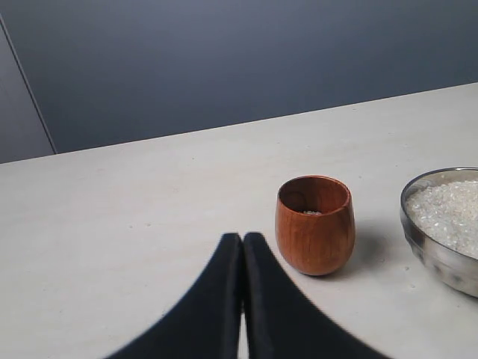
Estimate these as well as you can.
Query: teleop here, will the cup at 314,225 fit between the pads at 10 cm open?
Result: yes
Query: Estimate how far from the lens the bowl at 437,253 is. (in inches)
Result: ~11.5 in
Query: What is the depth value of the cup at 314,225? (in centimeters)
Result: ~31.7 cm
